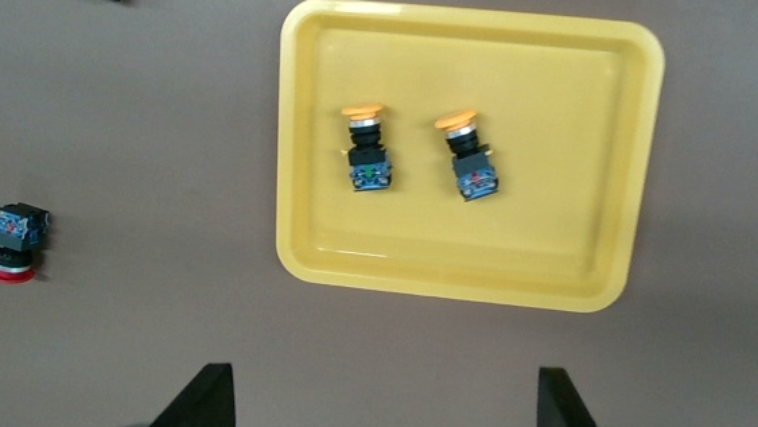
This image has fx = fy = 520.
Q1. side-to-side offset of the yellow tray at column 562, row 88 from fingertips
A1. Right by 14 centimeters

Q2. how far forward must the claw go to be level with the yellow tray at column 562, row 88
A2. 33 centimeters

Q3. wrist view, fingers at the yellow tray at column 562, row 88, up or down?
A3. Up

